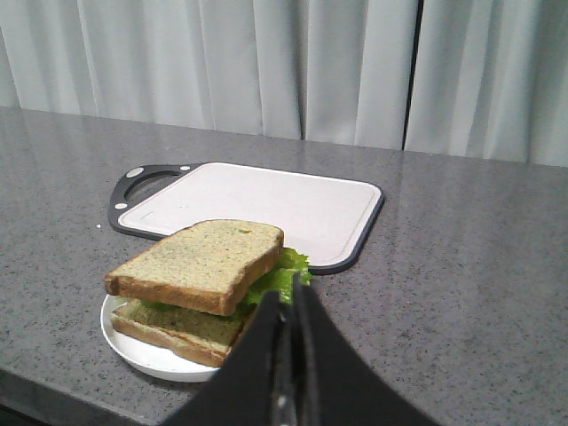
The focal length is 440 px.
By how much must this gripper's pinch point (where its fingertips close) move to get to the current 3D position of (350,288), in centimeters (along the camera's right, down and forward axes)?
(6.5, 5.4, 31.8)

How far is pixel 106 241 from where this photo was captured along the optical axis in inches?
20.68

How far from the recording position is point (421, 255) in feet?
1.60

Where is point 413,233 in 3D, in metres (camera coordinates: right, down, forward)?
(0.160, 0.038, 0.532)

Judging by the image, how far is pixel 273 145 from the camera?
854mm

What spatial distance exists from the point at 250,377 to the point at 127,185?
609 millimetres

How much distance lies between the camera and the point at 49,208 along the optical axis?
60.9cm

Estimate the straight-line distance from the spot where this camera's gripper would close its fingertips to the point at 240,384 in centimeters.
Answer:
4.6

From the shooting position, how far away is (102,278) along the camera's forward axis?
18.08 inches

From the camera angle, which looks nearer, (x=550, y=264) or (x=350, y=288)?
(x=350, y=288)

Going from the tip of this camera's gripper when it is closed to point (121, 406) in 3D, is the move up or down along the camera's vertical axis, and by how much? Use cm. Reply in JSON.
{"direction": "down", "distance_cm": 11.4}

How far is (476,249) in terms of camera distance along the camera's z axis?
0.50 m

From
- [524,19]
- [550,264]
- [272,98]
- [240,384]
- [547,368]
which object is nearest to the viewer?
[240,384]

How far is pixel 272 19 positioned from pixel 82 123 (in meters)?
0.51

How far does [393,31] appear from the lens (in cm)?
73.2

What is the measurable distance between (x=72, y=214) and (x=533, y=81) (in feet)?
2.35

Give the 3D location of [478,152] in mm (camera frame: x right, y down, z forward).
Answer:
(348, -89, 776)

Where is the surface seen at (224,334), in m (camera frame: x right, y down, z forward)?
(-0.044, 0.104, 0.346)

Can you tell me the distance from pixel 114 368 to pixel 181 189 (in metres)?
0.34

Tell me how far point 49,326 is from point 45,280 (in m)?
0.08

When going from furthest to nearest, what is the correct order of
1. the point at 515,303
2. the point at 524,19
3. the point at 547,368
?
the point at 524,19
the point at 515,303
the point at 547,368

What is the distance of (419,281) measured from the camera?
443 mm

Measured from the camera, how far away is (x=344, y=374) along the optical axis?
0.07 metres

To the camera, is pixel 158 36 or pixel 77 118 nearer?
pixel 158 36

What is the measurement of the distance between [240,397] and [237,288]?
26.0 cm

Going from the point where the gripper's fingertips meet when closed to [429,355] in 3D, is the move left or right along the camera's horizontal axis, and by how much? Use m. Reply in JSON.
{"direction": "right", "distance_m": 0.116}

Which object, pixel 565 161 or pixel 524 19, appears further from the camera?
pixel 565 161
